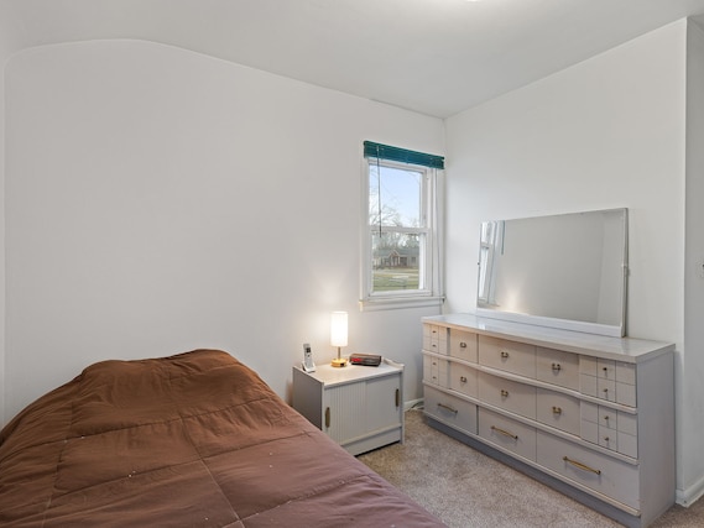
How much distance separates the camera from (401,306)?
130 inches

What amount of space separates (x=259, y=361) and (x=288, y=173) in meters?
1.34

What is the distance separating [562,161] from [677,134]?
0.65 m

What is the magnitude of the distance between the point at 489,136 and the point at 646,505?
8.58 ft

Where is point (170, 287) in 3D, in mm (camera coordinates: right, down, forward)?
(-1092, 141, 2268)

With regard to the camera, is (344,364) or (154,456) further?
(344,364)

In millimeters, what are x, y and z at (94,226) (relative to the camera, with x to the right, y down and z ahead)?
(-1403, -202, 2056)

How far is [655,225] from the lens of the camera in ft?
7.19

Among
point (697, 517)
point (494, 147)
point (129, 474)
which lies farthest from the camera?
point (494, 147)

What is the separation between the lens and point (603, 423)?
196 cm

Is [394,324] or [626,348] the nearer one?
[626,348]

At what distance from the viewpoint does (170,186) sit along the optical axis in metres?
2.28

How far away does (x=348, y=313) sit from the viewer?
9.89 feet

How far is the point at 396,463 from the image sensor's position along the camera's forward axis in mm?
2450

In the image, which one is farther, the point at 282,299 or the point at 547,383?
the point at 282,299

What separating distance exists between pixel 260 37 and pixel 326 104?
2.52ft

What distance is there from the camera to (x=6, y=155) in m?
1.84

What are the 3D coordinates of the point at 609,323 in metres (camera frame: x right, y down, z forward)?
(1.56, 0.36, 2.32)

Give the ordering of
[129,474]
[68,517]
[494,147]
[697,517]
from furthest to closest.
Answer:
[494,147], [697,517], [129,474], [68,517]

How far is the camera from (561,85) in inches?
105

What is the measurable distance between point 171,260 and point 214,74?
4.00ft

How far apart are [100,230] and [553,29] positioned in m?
2.78

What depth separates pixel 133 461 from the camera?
129 cm
